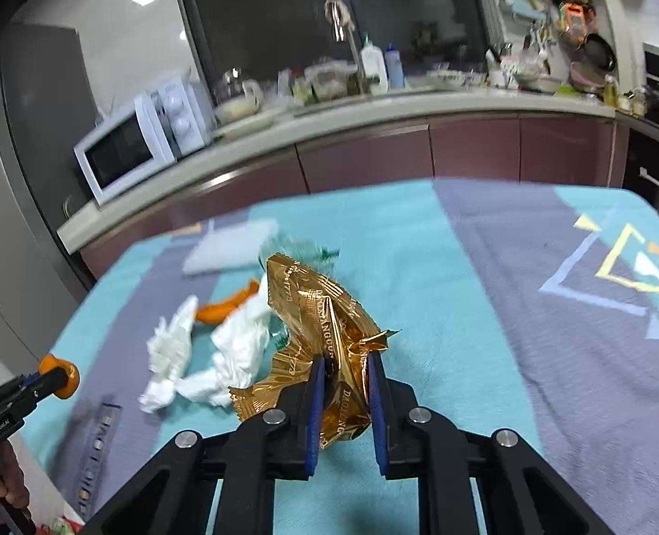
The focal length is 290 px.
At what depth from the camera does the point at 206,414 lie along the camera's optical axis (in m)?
0.17

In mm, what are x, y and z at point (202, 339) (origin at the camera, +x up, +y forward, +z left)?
(-62, 234, 115)

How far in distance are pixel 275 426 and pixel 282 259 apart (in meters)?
0.09

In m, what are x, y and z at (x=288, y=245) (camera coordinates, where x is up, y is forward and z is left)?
(0.020, 0.253, 0.037)

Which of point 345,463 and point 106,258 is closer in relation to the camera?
point 345,463

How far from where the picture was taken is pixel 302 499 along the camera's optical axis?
0.12m

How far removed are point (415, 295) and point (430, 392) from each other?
0.08 meters

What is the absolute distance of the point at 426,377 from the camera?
0.514ft

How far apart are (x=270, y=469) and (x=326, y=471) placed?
8.9 centimetres

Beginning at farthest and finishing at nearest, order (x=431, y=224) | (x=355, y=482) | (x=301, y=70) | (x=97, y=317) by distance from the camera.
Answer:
(x=301, y=70) → (x=97, y=317) → (x=431, y=224) → (x=355, y=482)

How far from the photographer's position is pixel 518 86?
0.88 meters

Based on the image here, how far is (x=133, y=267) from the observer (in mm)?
425

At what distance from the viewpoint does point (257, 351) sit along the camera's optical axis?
0.18 metres

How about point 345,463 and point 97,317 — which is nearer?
point 345,463

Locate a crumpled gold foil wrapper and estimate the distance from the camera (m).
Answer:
(328, 329), 0.111 m

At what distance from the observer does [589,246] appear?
0.640ft

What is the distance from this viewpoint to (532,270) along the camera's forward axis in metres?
0.20

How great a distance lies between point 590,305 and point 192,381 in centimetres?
30.4
